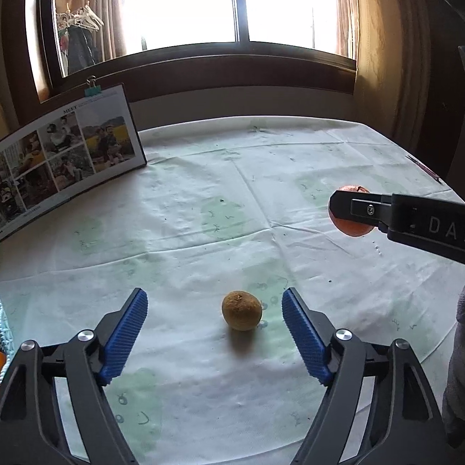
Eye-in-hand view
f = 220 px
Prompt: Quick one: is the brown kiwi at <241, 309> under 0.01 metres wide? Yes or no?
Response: no

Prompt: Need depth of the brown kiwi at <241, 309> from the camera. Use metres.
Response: roughly 0.132 metres

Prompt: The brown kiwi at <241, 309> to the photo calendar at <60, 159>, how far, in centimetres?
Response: roughly 31.6 centimetres

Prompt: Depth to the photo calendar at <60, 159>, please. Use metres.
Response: roughly 0.254 metres

